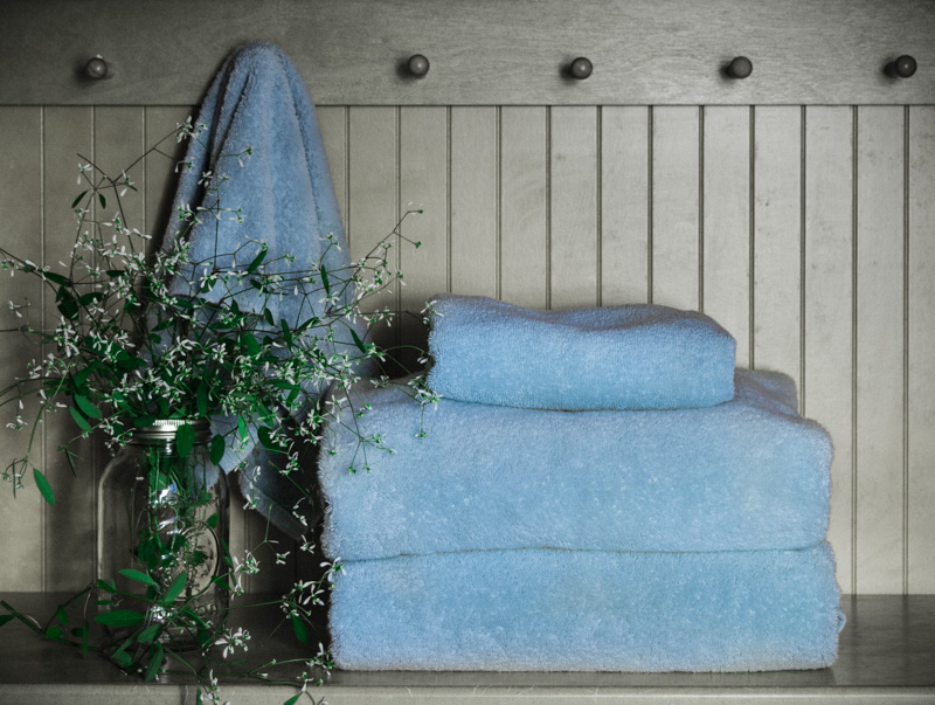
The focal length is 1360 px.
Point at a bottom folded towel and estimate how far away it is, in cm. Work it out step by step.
Position in the image: (590, 610)
Endpoints: (331, 614), (839, 610)
Size in the image = √((839 - 331)² + (614 - 610)²) = 508 px
Physical size ≈ 37.6 cm
Distance from the camera = focal length × physical size / size in the image = 1360 × 37.6 / 508 = 100.7 cm
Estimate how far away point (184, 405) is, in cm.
105.8
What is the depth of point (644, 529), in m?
0.994
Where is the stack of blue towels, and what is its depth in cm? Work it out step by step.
Position in the image: (582, 503)
Endpoints: (326, 499), (828, 506)
Size in the image = √((828 - 326)² + (506 - 499)²) = 502 px
Physical size ≈ 37.1 cm
Distance from the camera = focal length × physical size / size in the image = 1360 × 37.1 / 502 = 100.5 cm
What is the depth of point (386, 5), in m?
1.243
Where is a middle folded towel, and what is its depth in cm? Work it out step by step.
Position in the image: (575, 475)
Endpoints: (323, 482), (828, 471)
Size in the image = √((828 - 323)² + (482 - 471)²) = 505 px
Physical size ≈ 37.2 cm
Distance from the camera = focal length × physical size / size in the image = 1360 × 37.2 / 505 = 100.2 cm
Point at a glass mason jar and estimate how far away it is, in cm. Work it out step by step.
Position in the image: (165, 533)
Endpoints: (158, 421), (174, 648)
Size in the image = √((174 - 158)² + (648 - 421)²) = 228 px
Physical size ≈ 18.0 cm
Distance from the camera = focal length × physical size / size in the image = 1360 × 18.0 / 228 = 107.4 cm
